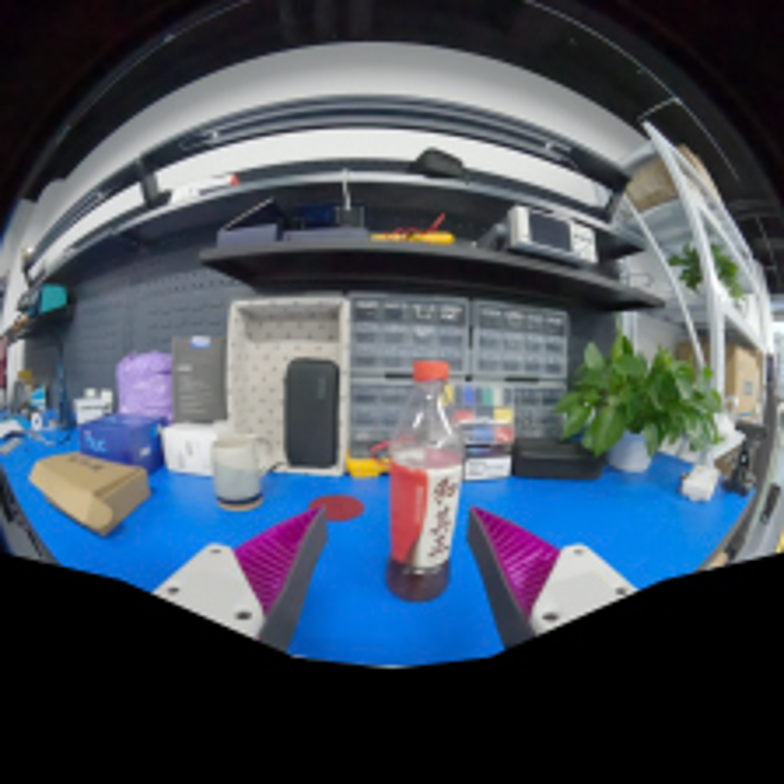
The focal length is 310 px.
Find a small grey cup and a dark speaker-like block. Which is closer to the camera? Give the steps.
Small grey cup: pixel (239, 470), depth ≈ 39.0 cm
Dark speaker-like block: pixel (313, 411), depth ≈ 57.8 cm
Depths: 39.0 < 57.8
Answer: small grey cup
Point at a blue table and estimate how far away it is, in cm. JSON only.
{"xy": [596, 519], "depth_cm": 37.8}
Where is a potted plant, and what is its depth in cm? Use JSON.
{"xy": [642, 397], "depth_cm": 48.8}
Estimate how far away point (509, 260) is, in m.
0.53
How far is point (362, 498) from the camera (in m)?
0.50
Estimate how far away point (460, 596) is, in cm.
25.4
